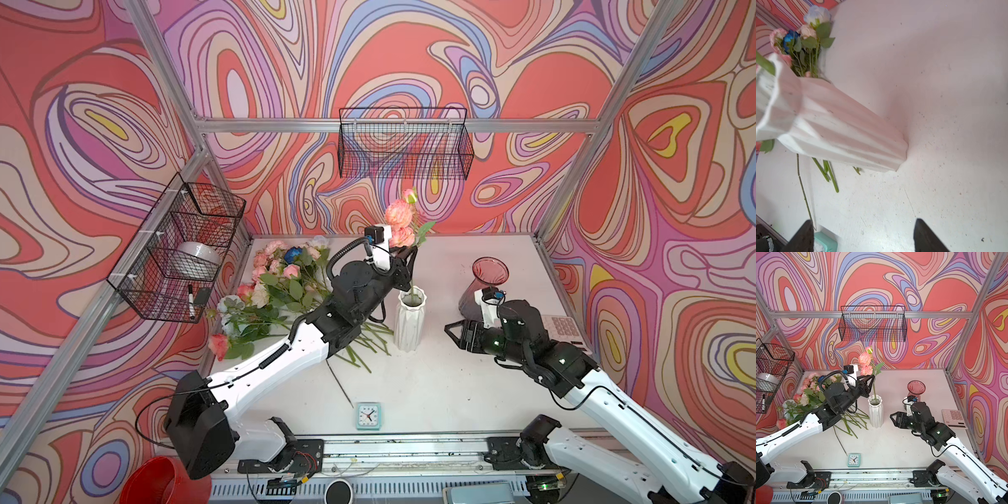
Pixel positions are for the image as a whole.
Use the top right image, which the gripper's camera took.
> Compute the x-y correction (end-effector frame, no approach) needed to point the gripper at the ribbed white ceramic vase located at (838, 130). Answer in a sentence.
To center the ribbed white ceramic vase located at (838, 130) on the tool axis, the gripper moves 1.9 centimeters to the left and 1.8 centimeters up.
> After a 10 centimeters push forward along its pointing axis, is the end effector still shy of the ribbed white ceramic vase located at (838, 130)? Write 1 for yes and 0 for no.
0
